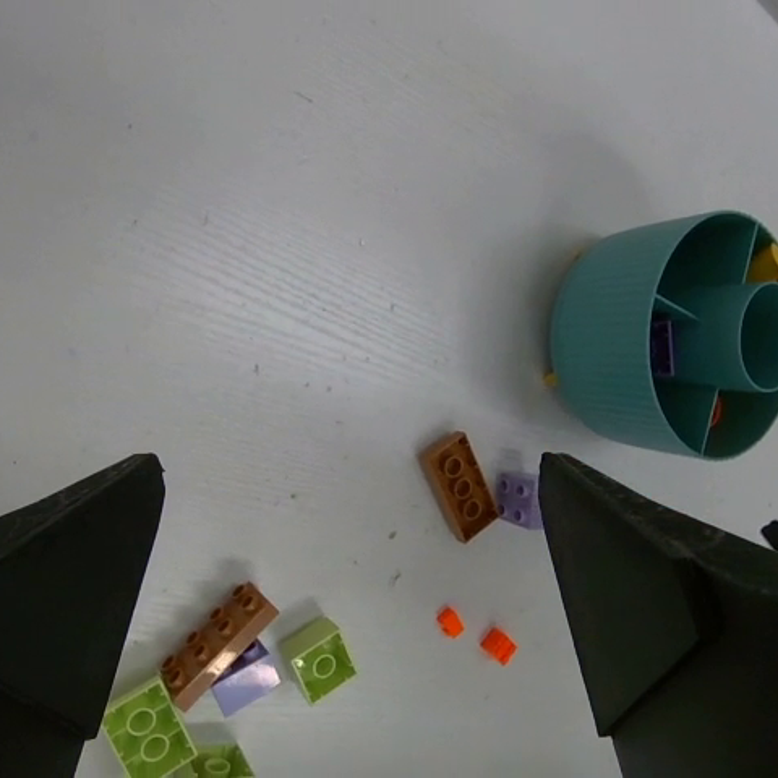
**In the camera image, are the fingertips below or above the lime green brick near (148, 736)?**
The fingertips appear above the lime green brick near (148, 736) in the camera image.

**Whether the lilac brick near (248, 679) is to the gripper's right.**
No.

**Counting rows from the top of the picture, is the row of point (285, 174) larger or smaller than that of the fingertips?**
The row number is smaller for point (285, 174).

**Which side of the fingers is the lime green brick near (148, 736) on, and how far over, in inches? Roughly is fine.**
About 4 in left, I think.

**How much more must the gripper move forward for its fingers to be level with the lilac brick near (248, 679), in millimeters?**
Approx. 8 mm.

